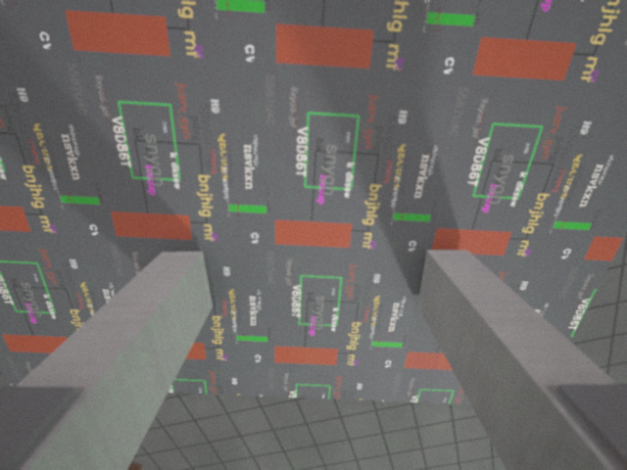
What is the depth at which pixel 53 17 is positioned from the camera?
75 mm

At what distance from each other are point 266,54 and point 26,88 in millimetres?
69

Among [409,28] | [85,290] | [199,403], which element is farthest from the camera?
[199,403]

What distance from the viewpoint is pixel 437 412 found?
0.546 feet

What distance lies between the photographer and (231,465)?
0.609 feet

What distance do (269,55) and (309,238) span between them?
0.182 feet

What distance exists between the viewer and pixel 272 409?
16.6cm

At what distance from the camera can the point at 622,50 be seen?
7.7 cm

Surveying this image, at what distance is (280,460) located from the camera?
0.184 meters

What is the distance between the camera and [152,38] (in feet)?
0.250

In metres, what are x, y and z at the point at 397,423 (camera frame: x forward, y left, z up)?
(0.170, -0.050, -0.113)

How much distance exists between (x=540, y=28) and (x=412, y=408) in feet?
0.590

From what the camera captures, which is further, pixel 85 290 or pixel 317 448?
pixel 317 448

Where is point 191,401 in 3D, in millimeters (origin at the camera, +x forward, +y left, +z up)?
(163, 70, -96)

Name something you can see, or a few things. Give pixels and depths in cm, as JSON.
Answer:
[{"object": "book", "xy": [307, 174], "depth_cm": 9.0}]

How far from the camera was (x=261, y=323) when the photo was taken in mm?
112

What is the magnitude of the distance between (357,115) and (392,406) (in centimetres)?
16.1
